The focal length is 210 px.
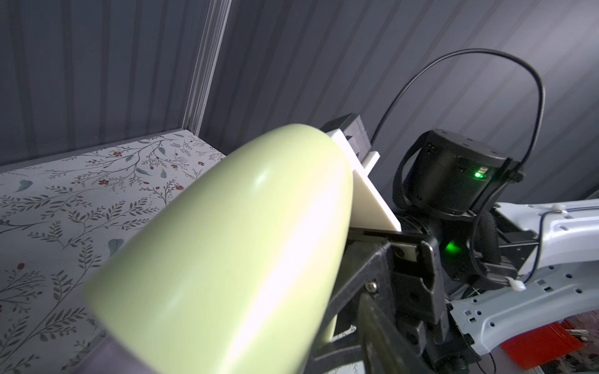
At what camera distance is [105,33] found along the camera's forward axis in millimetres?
381

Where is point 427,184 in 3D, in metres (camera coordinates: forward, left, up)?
(0.179, -0.108, 0.002)

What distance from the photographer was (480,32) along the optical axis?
442 millimetres

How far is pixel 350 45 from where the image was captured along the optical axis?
0.51 m

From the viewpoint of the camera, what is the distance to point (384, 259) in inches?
5.16

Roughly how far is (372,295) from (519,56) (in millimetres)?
607

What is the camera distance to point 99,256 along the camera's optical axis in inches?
12.15

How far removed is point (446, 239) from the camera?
211mm

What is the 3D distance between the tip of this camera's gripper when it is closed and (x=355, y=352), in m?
0.06

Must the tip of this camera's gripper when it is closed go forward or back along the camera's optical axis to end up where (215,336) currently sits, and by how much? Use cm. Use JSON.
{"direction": "back", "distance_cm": 4.0}

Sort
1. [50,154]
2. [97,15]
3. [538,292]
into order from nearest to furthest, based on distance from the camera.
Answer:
[538,292] → [97,15] → [50,154]

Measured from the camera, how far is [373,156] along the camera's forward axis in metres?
0.15

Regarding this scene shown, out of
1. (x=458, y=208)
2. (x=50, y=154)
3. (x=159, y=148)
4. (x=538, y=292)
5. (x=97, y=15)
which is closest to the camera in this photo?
(x=458, y=208)

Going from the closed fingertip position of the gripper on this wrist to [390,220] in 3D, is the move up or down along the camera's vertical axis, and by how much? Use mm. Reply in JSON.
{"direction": "up", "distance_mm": 29}

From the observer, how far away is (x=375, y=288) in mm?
128

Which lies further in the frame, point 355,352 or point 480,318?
point 480,318

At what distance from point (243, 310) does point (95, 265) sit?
37.2cm

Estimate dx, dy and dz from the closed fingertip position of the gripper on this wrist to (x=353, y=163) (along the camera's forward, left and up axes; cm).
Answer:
(4.0, -3.5, 6.5)

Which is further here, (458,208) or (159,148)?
(159,148)

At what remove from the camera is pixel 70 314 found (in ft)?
0.82

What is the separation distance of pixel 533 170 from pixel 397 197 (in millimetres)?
551

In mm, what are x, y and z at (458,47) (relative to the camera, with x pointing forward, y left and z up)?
(460, -348, 288)

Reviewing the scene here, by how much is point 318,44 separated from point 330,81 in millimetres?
88

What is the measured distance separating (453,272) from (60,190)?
1.877 ft

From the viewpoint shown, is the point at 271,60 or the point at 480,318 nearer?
the point at 480,318

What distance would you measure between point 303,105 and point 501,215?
488 millimetres

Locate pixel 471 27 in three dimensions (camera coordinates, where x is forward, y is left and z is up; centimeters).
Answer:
(44.3, -36.3, 31.5)
